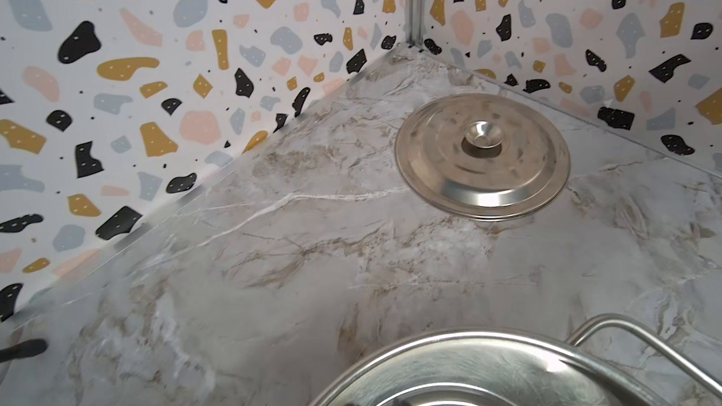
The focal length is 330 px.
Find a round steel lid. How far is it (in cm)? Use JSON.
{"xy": [481, 155], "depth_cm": 48.2}
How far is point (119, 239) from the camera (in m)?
0.46
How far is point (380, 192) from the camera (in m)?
0.48
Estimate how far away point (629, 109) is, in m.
0.55
